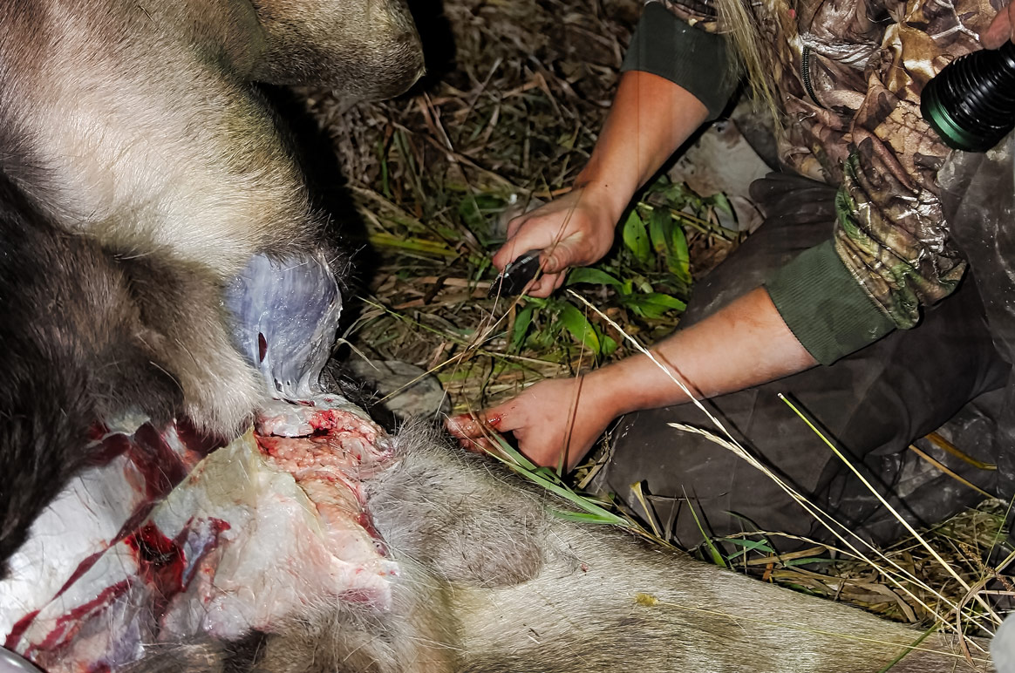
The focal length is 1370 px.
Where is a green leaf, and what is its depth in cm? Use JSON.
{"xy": [553, 486], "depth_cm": 132.7}
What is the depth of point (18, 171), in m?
1.119
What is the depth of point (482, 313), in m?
1.688
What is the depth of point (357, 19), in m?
1.457
